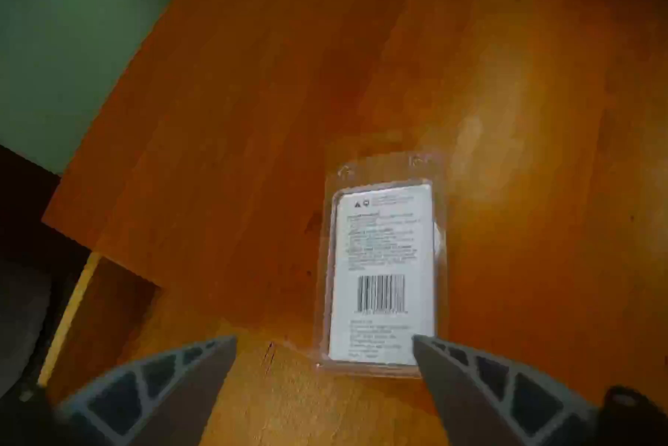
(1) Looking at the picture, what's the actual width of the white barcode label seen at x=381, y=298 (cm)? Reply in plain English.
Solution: I'd estimate 5.6 centimeters.
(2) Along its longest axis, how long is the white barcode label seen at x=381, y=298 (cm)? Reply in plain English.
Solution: Around 9.8 centimeters, longest side.
